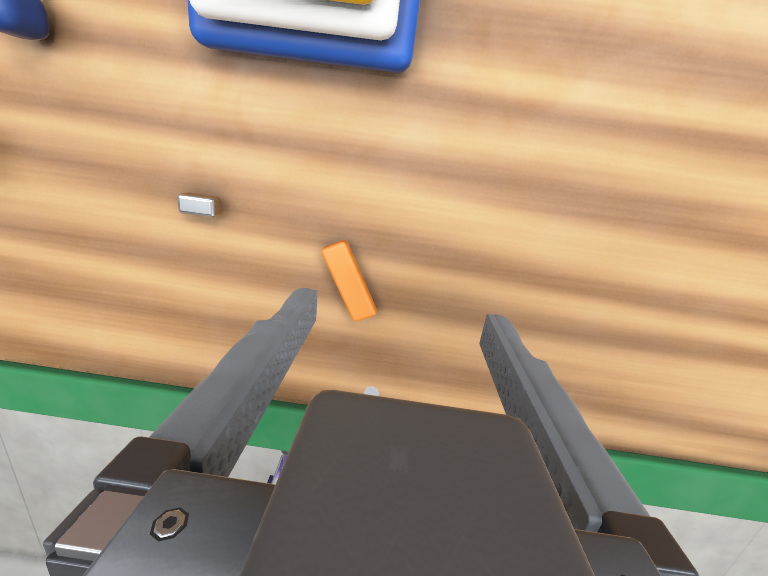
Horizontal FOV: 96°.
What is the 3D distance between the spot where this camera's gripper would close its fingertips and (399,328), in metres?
0.109

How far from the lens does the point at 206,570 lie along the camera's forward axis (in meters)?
0.045

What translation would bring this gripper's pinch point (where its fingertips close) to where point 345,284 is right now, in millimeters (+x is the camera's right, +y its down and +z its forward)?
(-36, -17, 86)

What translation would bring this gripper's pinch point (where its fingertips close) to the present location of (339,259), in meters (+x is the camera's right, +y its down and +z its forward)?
(-0.040, -0.035, 0.079)

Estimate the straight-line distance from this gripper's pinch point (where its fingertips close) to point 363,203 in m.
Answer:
0.107

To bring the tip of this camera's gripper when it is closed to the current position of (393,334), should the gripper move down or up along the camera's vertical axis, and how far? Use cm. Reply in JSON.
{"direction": "down", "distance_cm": 2.3}

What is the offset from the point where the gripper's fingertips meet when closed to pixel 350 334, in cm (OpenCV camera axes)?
(-3.5, 2.4, 11.2)

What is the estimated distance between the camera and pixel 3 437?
1401 mm

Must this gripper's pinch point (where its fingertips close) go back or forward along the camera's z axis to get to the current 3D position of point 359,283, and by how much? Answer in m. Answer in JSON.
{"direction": "forward", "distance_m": 0.085}

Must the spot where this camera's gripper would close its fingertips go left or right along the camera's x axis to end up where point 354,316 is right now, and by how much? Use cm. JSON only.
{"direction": "left", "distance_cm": 3.0}

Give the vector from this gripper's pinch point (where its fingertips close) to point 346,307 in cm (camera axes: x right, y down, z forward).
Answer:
(-3.7, 0.1, 10.4)

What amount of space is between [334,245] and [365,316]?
59mm

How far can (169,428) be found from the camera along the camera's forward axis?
0.256 feet

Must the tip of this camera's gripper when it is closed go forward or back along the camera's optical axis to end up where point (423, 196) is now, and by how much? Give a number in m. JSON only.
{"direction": "forward", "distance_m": 0.070}

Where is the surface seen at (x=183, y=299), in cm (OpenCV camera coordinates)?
(-16.2, 0.9, 27.9)

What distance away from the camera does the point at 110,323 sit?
291 millimetres

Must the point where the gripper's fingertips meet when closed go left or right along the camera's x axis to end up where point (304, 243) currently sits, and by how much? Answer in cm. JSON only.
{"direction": "left", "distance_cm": 6.7}

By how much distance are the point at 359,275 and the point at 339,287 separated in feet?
0.058

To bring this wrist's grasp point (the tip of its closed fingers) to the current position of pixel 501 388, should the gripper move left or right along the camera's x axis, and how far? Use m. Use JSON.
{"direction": "right", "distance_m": 0.036}

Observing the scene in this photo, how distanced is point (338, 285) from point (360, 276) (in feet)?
0.058
